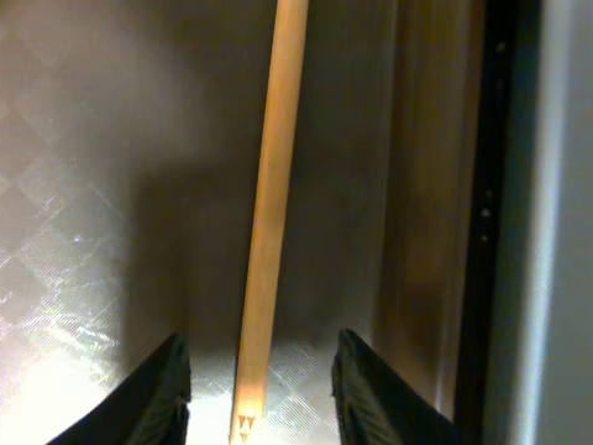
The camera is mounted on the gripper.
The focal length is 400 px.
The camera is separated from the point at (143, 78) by 9.3 centimeters.
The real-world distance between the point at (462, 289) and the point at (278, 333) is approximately 4.6 centimeters.
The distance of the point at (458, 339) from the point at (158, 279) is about 7.5 centimeters.
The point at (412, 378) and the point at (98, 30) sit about 11.5 centimeters from each other.
